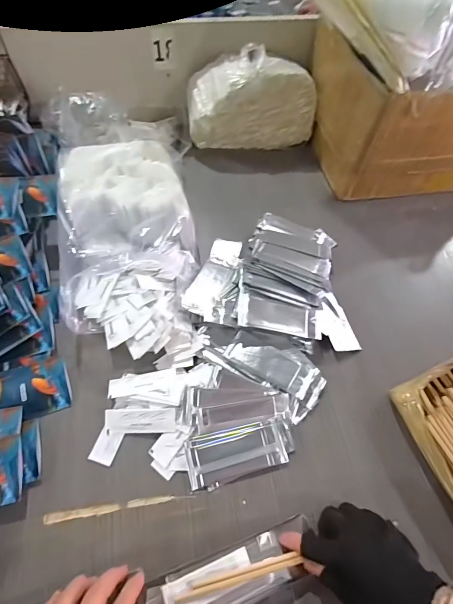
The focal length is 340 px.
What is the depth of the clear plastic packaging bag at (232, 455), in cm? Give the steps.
Edge pixels: (188, 467), (292, 440)
Physical size ≈ 13.8 cm
Size in the image = √((292 - 188)² + (467 - 440)²) = 107 px
Depth = focal length · physical size / size in the image = 340 · 13.8 / 107 = 43.9 cm
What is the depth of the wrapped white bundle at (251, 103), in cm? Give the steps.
Edge pixels: (186, 96), (316, 96)
Physical size ≈ 27.7 cm
Size in the image = 316 - 186 = 130 px
Depth = focal length · physical size / size in the image = 340 · 27.7 / 130 = 72.4 cm
